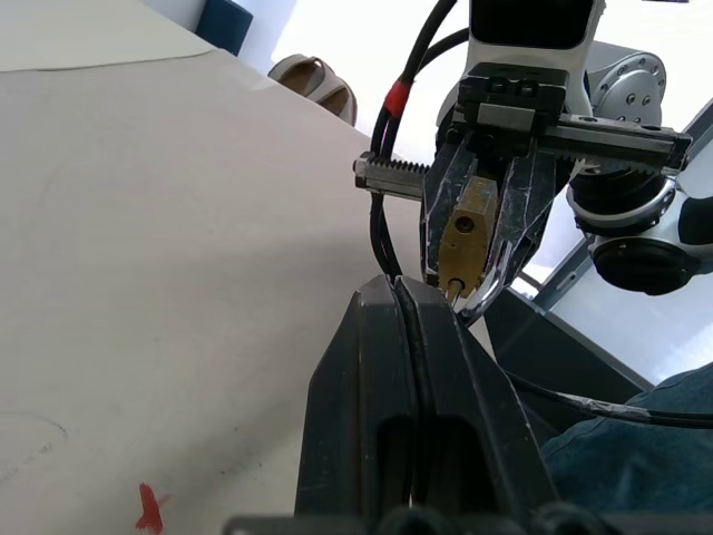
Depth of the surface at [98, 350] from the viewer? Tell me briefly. 16.5 centimeters, roughly.
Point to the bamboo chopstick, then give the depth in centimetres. I don't see a bamboo chopstick.
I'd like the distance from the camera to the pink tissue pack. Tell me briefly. The camera can't see the pink tissue pack from here.
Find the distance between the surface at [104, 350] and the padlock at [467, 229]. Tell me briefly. Around 14.1 centimeters, point to point.
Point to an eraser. I'd need a view that shows the eraser, and this one doesn't.
